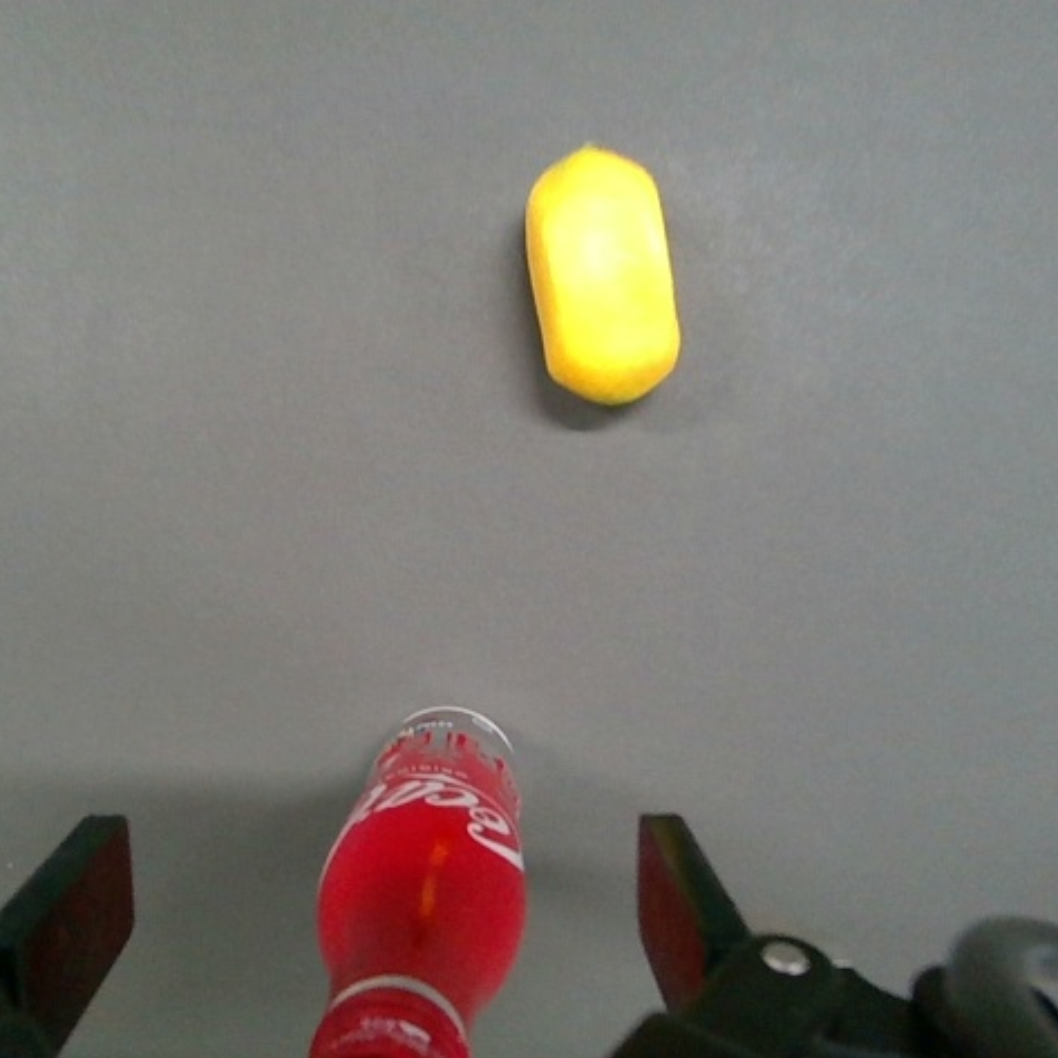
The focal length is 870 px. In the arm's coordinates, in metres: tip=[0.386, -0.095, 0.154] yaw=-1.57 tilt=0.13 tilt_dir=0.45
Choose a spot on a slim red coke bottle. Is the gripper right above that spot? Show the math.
Slim red coke bottle: at (423, 893)
Where the gripper would land: (431, 671)
Offset right in the image ≈ 0.006 m
Offset up in the image ≈ -0.024 m
Image right, in the arm's axes = (cos(yaw), sin(yaw)) = (cos(-1.57), sin(-1.57)) = (0.001, -1.000)
Image up, in the arm's axes = (-sin(yaw), cos(yaw)) = (1.000, 0.001)
Move = offset right × image right + offset up × image up = 0.006 × (0.001, -1.000) + (-0.024) × (1.000, 0.001) = (-0.024, -0.006) m
Goal = tip + move = (0.386, -0.095) + (-0.024, -0.006) = (0.362, -0.101) m
Length of the move = √((-0.024)² + (-0.006)²) = 0.025 m
Lined up (within 0.02 m)? 0.025 ≥ 0.02, so no
